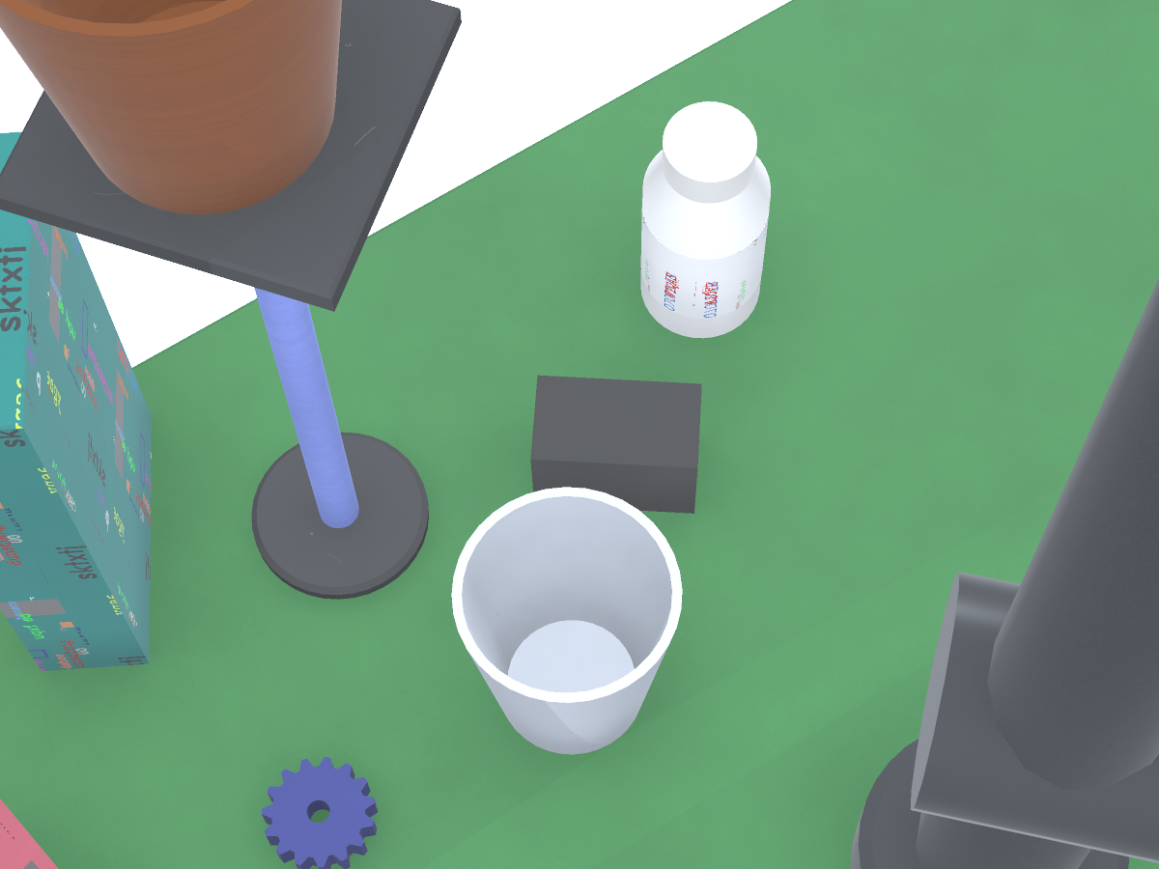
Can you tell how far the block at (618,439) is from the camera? 77.3 cm
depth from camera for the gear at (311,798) 75.1 cm
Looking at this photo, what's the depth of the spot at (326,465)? 74.7 cm
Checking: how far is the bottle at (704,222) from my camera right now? 76.4 cm
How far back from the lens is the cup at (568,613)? 77.8 cm
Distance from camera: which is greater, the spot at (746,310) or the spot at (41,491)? the spot at (746,310)
